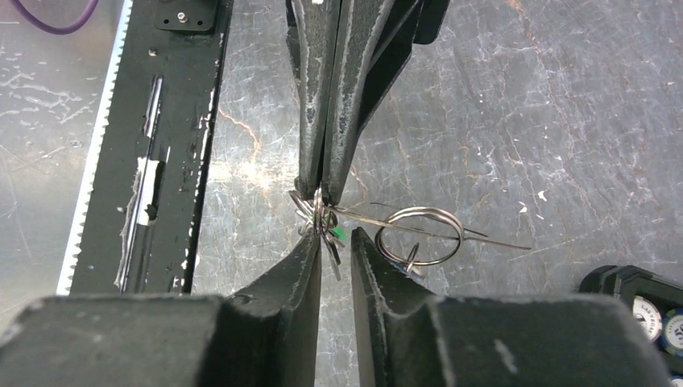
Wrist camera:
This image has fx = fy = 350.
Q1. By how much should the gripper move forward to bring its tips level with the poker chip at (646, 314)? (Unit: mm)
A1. approximately 25 millimetres

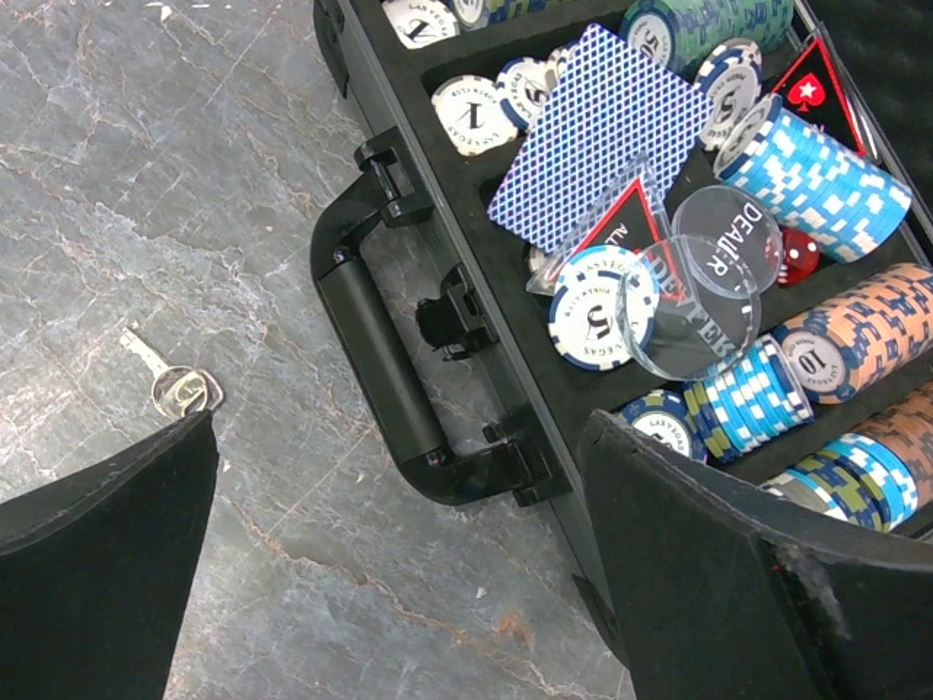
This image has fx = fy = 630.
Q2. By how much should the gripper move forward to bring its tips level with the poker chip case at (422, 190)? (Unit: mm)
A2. approximately 122 millimetres

